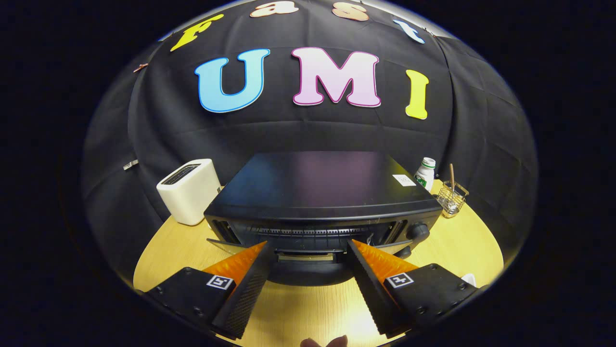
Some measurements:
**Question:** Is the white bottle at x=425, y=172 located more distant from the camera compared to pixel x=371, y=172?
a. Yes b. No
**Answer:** a

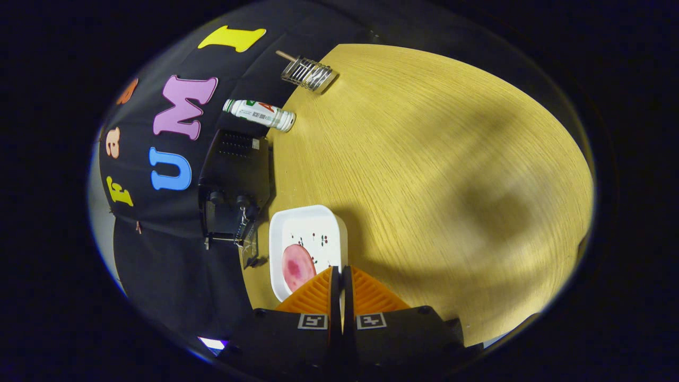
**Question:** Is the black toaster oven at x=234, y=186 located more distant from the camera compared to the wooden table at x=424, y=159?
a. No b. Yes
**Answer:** b

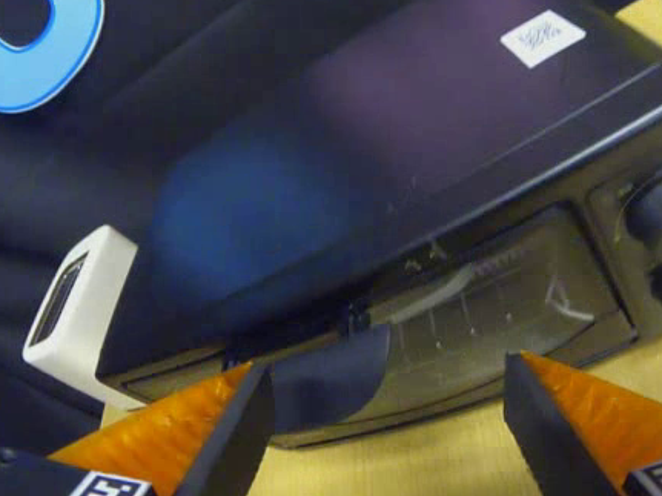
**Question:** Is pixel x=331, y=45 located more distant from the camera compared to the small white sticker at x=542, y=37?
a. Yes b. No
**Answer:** a

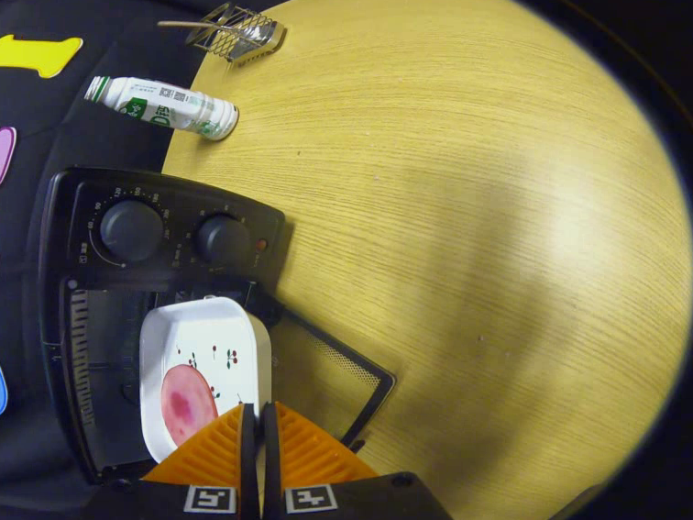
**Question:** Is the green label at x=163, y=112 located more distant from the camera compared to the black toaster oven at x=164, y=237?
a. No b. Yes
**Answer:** b

